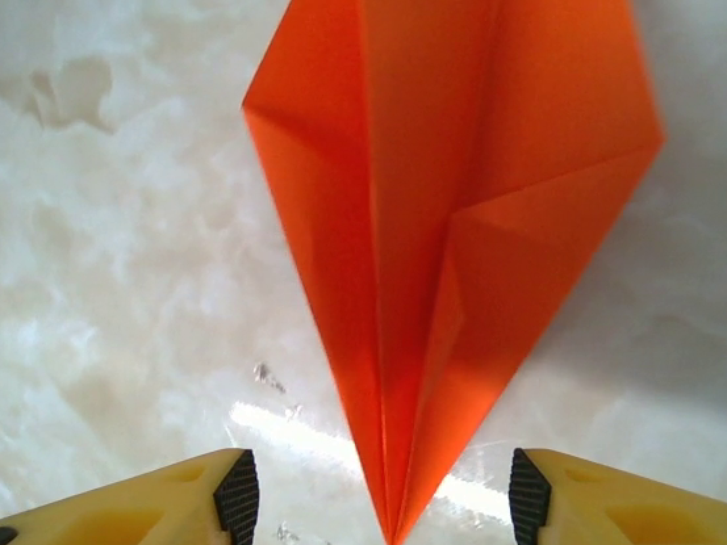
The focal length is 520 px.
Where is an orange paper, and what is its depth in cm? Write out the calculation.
Pixel: (450, 112)
Edges: (299, 271), (655, 154)
Apparent span = sqrt((655 - 299)**2 + (271 - 154)**2) = 375 px
Actual span ~ 8.6 cm
Distance from the camera = focal length * actual span / apparent span = 520 * 8.6 / 375 = 11.9 cm
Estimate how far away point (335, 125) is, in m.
0.120
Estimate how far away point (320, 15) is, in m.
0.116
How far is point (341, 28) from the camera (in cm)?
11.6
